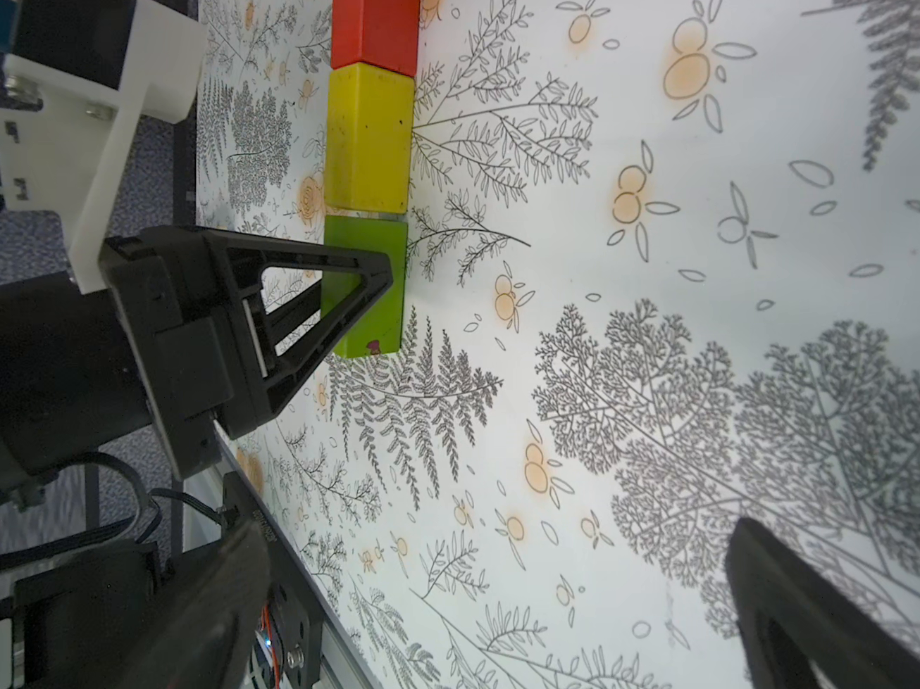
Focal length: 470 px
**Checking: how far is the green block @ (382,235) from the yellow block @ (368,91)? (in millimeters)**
60

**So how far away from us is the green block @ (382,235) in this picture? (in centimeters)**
22.4

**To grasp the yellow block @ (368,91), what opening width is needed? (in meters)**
0.039

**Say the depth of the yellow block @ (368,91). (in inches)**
8.3

